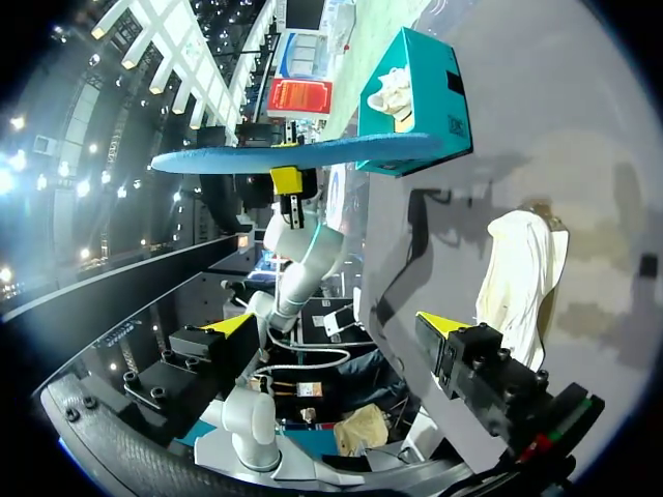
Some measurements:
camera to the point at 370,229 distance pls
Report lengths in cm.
94.8 cm

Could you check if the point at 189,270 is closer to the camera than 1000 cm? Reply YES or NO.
YES

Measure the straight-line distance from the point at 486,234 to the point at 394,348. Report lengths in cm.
47.5 cm

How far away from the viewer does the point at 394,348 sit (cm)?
62.3 cm

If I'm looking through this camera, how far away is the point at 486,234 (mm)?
323 mm

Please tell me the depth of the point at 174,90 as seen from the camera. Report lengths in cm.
389.2 cm

